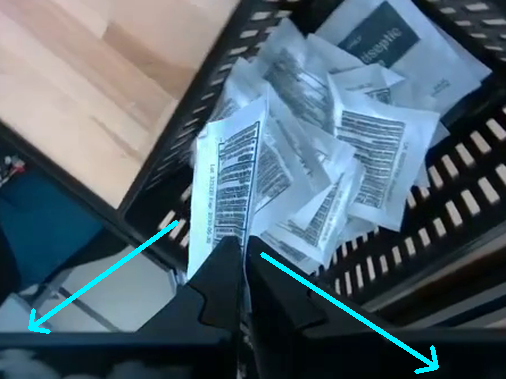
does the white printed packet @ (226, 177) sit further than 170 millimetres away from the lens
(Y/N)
N

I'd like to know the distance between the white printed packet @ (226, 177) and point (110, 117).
Around 128 millimetres, point to point.

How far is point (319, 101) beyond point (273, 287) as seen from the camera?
Approximately 66 millimetres.

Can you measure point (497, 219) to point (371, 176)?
42 millimetres

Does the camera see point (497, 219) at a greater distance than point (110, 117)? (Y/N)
N

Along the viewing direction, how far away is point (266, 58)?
It's about 148 millimetres away.

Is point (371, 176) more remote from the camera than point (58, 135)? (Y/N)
N

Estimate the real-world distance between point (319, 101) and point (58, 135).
~170 millimetres

